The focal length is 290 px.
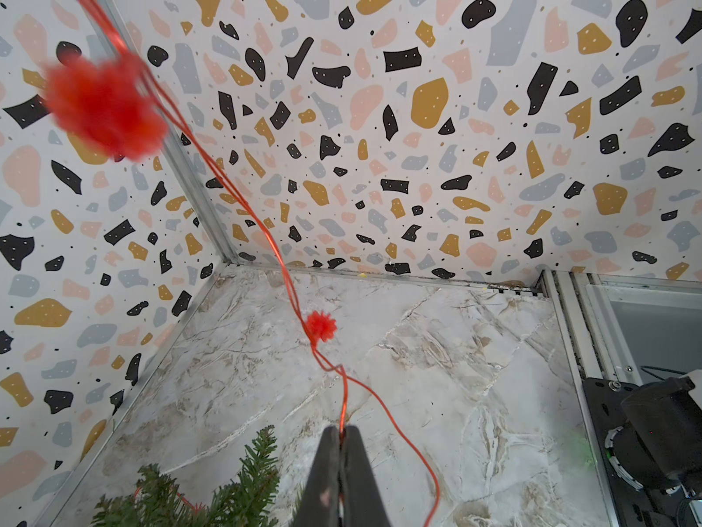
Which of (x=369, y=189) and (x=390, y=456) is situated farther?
(x=369, y=189)

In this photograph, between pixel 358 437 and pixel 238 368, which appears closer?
pixel 358 437

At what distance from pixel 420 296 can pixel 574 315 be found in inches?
10.34

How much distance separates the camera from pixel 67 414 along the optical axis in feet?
1.447

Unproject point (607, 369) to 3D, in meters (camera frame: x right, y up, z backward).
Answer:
(0.390, -0.151, -0.455)

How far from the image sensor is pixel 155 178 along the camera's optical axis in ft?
1.895

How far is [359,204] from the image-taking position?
0.598 metres

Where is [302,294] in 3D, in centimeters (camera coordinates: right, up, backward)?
(-10.4, -6.3, -63.0)

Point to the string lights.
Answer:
(322, 324)

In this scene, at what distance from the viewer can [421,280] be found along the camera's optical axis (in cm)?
67.8

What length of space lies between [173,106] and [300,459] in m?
0.581

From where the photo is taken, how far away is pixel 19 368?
387 mm

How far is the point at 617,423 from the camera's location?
0.399 m

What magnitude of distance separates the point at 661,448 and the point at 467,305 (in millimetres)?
303

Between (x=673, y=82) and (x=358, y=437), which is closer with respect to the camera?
(x=358, y=437)

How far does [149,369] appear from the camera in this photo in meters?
0.541

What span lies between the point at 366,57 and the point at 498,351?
48.0 cm

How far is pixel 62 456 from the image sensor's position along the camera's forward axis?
43.6 centimetres
